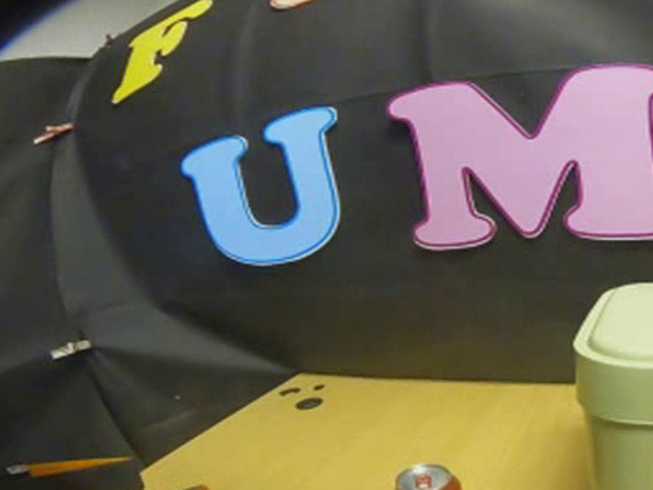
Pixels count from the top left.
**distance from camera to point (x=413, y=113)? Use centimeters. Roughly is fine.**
Looks like 60 centimeters.

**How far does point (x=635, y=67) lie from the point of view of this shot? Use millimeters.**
The depth is 420 millimeters.

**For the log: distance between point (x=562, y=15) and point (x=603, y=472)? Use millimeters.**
Around 582 millimeters.

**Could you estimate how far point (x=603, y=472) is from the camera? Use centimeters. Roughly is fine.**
Depth: 22 centimeters.

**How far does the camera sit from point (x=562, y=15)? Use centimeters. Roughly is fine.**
Roughly 46 centimeters from the viewpoint.

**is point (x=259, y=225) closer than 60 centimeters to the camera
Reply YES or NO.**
NO

